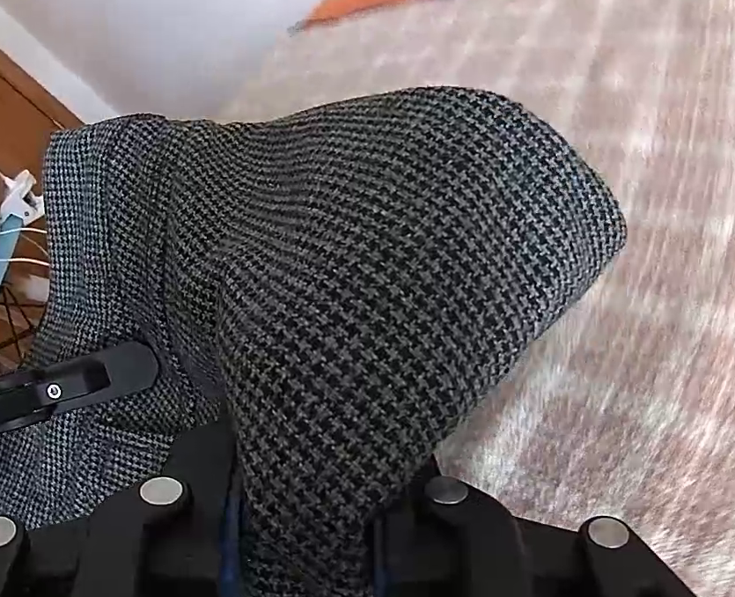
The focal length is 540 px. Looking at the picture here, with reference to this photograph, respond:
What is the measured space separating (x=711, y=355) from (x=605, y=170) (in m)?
0.097

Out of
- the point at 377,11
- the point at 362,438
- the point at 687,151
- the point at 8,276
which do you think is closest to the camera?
the point at 362,438

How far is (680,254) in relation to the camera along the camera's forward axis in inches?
6.99

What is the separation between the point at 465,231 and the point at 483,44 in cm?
28.0

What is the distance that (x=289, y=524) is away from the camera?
0.079m

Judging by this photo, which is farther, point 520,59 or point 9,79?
point 9,79

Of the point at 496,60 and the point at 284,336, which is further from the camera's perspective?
the point at 496,60

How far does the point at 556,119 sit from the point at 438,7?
19.4cm

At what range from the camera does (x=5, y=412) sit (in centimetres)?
13.5

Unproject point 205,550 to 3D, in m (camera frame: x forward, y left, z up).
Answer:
(0.069, 0.022, -0.036)

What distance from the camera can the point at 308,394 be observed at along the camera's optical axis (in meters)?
0.084

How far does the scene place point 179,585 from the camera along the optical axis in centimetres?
6.4

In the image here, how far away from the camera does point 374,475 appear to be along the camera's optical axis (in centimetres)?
8.0

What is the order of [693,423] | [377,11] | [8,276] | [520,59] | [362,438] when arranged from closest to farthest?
[362,438]
[693,423]
[520,59]
[377,11]
[8,276]

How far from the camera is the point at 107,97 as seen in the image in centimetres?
138.7

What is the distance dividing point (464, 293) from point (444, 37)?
1.053ft

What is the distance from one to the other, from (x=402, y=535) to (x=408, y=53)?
0.360 meters

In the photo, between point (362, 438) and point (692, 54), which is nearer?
point (362, 438)

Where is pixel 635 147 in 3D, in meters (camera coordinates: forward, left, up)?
(0.212, -0.120, 0.063)

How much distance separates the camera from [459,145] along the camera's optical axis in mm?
96

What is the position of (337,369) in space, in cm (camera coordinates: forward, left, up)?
(8.4, 0.5, -1.1)

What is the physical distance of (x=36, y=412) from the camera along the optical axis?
141 mm

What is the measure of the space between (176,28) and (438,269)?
0.920 m
